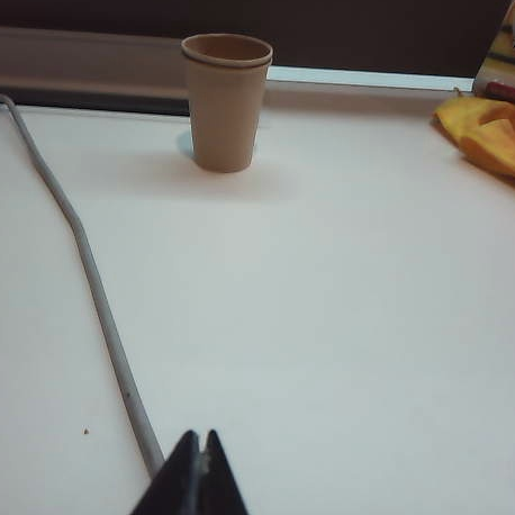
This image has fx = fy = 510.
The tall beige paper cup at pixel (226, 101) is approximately 61 millimetres in width.
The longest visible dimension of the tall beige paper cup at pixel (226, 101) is 118 millimetres.
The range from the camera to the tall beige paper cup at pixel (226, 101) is 414 millimetres.
